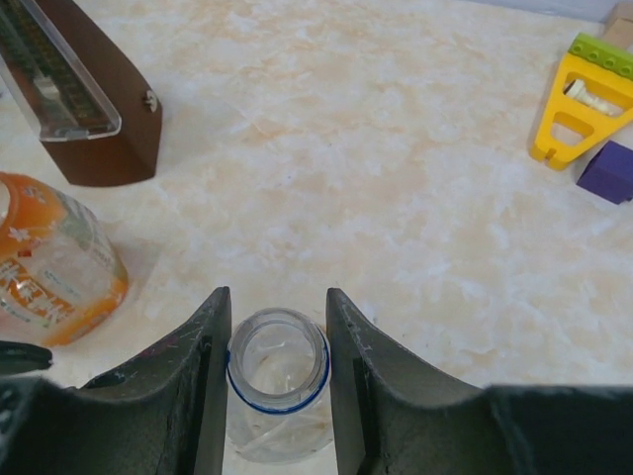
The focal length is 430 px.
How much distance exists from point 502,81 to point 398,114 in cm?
11.7

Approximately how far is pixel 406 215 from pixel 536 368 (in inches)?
6.31

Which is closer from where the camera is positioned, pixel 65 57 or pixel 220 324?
pixel 220 324

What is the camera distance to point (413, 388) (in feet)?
0.233

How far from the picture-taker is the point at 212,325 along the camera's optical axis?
10.6 centimetres

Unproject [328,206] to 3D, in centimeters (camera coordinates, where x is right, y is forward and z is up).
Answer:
(1.1, 40.1, 2.9)

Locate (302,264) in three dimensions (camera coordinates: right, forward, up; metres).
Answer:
(-0.013, 0.378, -0.024)

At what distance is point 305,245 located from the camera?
1.264 feet

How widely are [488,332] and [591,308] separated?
87 millimetres

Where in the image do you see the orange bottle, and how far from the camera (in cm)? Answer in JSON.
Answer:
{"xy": [3, 257], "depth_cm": 25.3}

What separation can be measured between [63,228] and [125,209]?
0.137 metres

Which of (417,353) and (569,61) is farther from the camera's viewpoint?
(569,61)

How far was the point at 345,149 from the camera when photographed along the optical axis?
42.7 cm

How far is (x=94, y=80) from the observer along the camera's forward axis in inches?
13.36

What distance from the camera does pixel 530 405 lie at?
3.4 cm

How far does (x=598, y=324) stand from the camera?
1.137 ft

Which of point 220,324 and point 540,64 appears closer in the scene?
point 220,324

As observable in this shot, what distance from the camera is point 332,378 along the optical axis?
0.416 feet
